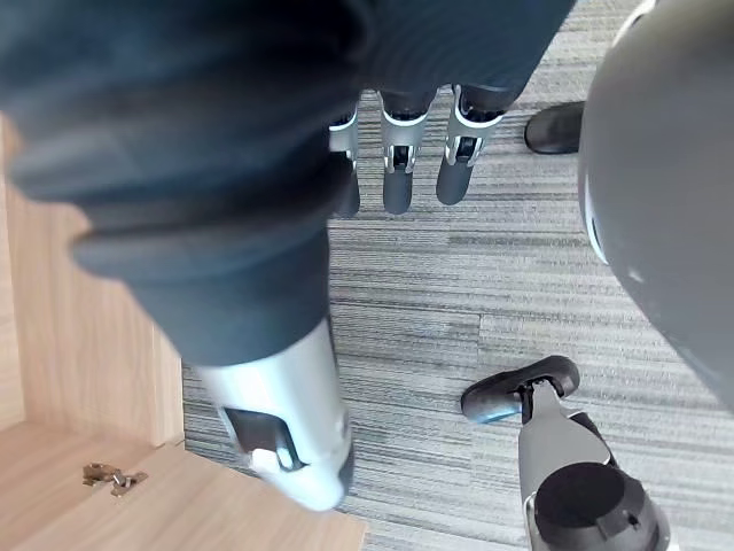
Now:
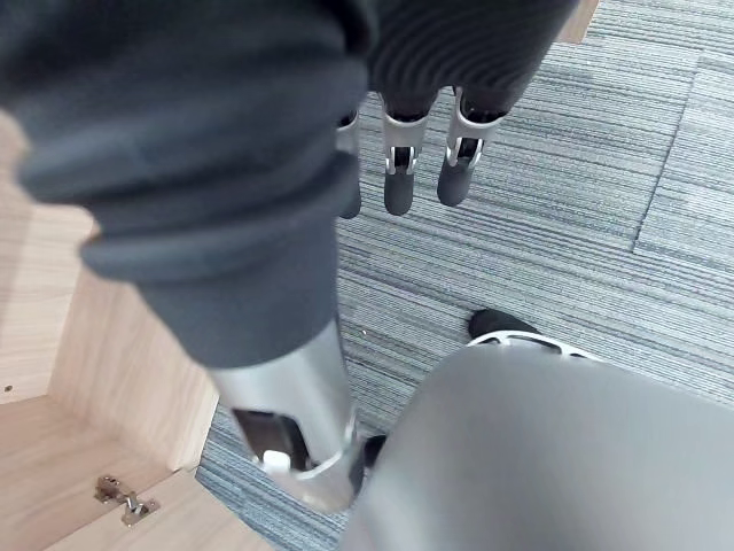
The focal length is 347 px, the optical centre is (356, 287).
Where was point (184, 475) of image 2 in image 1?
[170, 449]
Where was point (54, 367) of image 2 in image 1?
[23, 393]
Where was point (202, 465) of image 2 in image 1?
[187, 437]
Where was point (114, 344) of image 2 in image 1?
[67, 354]
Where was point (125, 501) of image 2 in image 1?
[112, 478]
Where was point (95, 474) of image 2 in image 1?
[81, 467]
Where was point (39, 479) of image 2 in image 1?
[27, 483]
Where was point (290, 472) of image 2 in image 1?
on the gripper
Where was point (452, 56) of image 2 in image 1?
on the gripper
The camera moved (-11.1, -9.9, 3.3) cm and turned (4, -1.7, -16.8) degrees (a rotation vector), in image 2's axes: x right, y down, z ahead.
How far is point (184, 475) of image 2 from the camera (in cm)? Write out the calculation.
Match in image 1: (170, 449)
Lens distortion: small
With the camera's turn undone = (170, 449) rotated by (-4, 1.7, 16.8) degrees = (135, 415)
Shift in y = 415 - 475 = -60 px
Pixels from centre = 415 - 287 = 128 px
Depth = (focal length * move down - pixels from centre * move ahead) / shift = (347 * (-9.9) - 128 * 3.3) / (-60) = (-3435.3 - 422.4) / (-60) = -3857.7 / (-60) = 64.3 cm
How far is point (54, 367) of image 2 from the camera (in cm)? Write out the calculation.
Match in image 1: (23, 393)
Lens distortion: small
With the camera's turn undone = (23, 393) rotated by (-4, 1.7, 16.8) degrees = (18, 317)
Shift in y = 317 - 367 = -50 px
Pixels from centre = 317 - 287 = 30 px
Depth = (focal length * move down - pixels from centre * move ahead) / shift = (347 * (-9.9) - 30 * 3.3) / (-50) = (-3435.3 - 99) / (-50) = -3534.3 / (-50) = 70.7 cm
